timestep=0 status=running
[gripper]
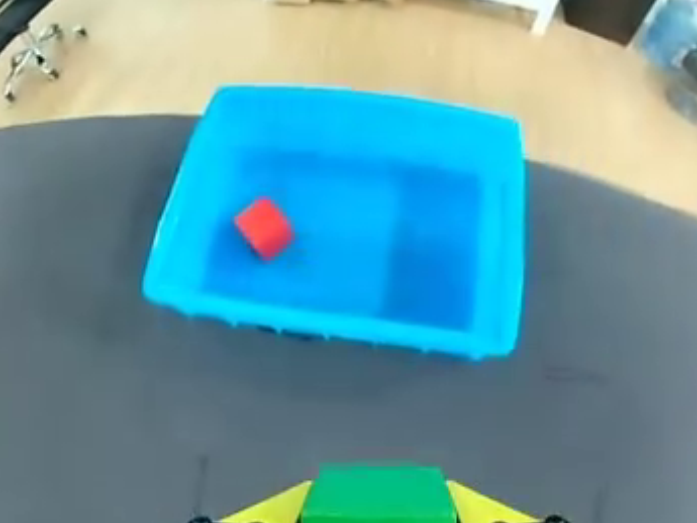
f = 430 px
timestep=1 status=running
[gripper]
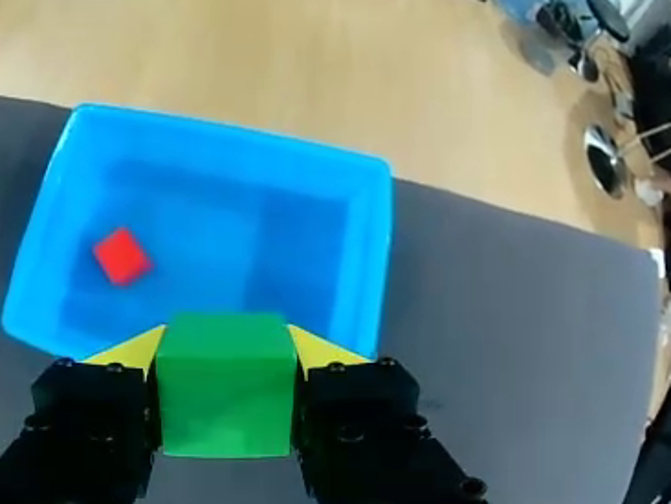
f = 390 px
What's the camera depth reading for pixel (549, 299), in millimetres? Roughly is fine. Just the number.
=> 354
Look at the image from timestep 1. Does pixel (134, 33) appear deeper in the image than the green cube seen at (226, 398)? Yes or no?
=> yes
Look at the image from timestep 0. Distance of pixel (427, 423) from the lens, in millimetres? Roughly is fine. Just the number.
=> 276
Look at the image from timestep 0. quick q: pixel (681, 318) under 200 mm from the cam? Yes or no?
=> no
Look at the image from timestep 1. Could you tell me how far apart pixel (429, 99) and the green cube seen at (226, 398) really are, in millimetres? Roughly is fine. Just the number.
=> 1361
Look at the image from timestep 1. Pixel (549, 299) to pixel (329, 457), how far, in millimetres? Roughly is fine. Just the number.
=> 360
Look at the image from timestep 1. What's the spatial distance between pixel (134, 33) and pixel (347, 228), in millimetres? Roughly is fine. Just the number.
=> 1275
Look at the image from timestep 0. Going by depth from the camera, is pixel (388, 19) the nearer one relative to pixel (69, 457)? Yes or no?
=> no
